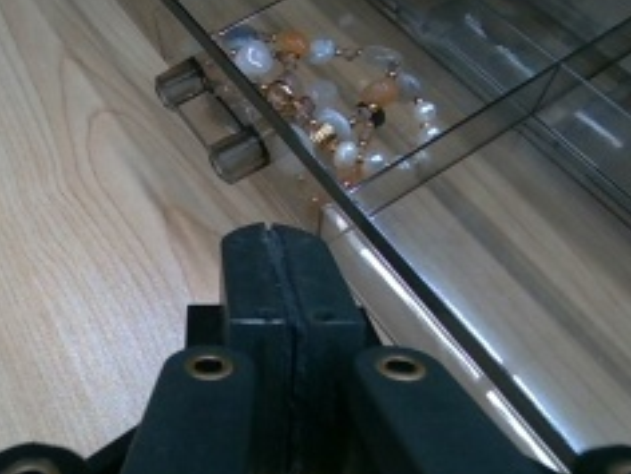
**How far does point column 290, row 81 sit from point column 94, row 239 (centimetres)? Digits only.**
6.5

**Checking: how far is point column 94, row 239 from my camera right now (centimetres)? Digits only.**
14.5

**At what distance from the camera does point column 538, row 360 appear (centimetres)? Digits only.**
15.3

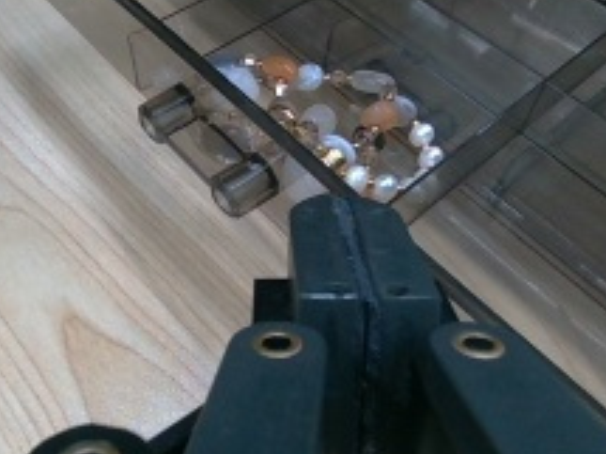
**How far does point column 7, row 125 sit from point column 582, row 294 (centimetres)? Digits only.**
17.7

**Checking: how far is point column 7, row 125 from my camera right now (centimetres)? Digits only.**
18.5

**At what distance from the camera does point column 314, row 88 appear (centimetres)? Digits only.**
21.0

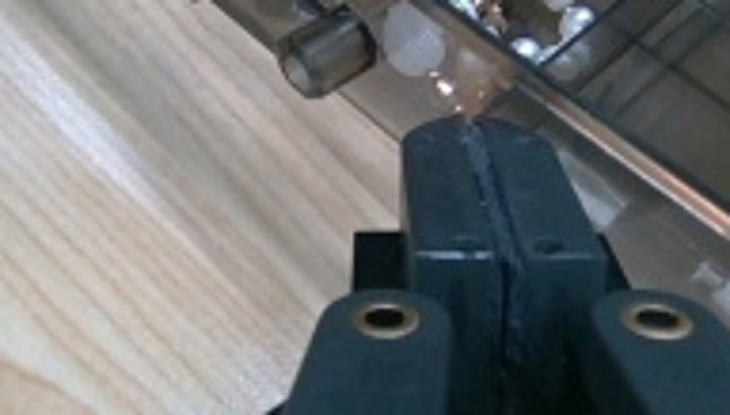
**How far does point column 336, row 32 sit from the knobs at column 325, row 55 (centimetres)? Digits only.**
0.4

**Checking: how far is the knobs at column 325, row 55 from my camera right now (centimetres)? Digits only.**
11.2

**At what distance from the camera does point column 336, row 32 appear (centimetres)? Digits only.**
11.3

